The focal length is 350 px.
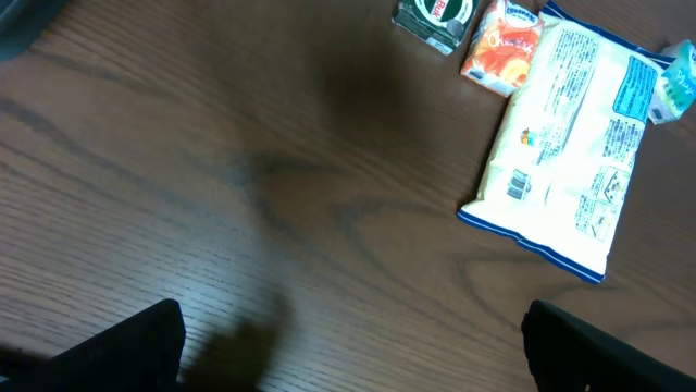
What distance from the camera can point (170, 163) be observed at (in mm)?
258

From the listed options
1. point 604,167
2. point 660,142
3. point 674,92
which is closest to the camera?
point 604,167

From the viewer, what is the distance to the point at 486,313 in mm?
316

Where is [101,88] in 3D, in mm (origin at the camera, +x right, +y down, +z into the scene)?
(-177, -77, 249)

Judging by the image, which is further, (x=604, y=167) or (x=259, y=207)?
(x=604, y=167)

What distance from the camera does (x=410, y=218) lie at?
302 millimetres

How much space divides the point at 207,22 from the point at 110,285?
0.676 feet

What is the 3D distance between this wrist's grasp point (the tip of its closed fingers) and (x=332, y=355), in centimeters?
20.5

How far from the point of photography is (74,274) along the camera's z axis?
238 mm

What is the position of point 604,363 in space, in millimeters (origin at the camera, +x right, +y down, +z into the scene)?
(47, 31, 65)

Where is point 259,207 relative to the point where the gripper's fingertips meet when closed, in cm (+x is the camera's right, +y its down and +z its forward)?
(-6.9, -2.6, 17.6)

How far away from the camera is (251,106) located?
10.81 inches

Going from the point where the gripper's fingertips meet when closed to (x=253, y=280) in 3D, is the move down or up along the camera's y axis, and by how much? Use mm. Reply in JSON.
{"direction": "down", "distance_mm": 29}

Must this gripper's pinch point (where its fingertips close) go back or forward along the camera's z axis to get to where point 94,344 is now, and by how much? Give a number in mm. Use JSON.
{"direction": "back", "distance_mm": 25}

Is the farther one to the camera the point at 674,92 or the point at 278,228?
the point at 674,92

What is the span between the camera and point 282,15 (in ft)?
0.936

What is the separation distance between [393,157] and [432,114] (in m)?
0.055

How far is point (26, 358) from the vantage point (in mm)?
229

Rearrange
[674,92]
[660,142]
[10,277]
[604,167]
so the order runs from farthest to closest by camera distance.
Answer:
[660,142]
[674,92]
[604,167]
[10,277]

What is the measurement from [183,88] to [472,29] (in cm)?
25.4

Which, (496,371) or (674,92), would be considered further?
(674,92)

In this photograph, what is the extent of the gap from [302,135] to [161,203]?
0.381ft

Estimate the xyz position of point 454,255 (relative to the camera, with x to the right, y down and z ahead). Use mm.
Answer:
(92, 51, 311)

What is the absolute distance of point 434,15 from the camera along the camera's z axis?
0.290m

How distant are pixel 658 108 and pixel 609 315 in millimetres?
216

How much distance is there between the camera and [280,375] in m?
0.268

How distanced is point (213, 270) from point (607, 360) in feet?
0.810
